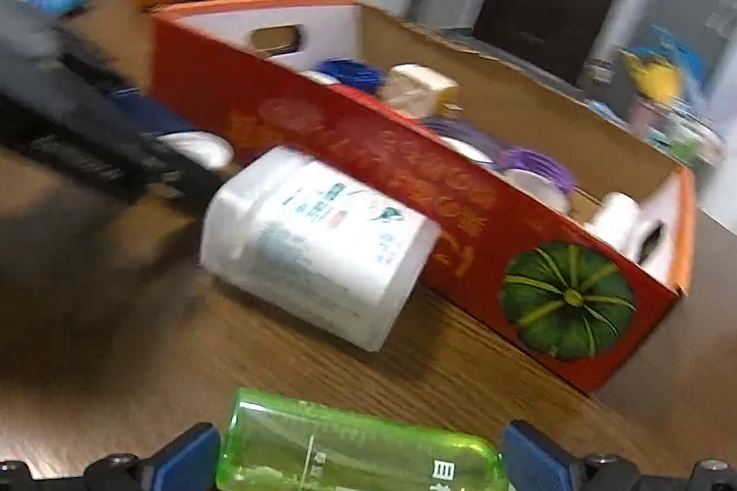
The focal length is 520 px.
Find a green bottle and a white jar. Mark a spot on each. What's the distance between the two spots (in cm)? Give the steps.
Green bottle: at (301, 455), depth ≈ 12.3 cm
White jar: at (293, 233), depth ≈ 18.2 cm
Offset in the image plane ≈ 6.4 cm
Depth offset = 18.2 - 12.3 = 5.9 cm
Distance = √(offset in the image plane² + depth offset²) = √(6.4² + 5.9²) = 8.7 cm
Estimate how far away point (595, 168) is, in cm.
36.9
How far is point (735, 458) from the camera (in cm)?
22.0
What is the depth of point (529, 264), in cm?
20.8
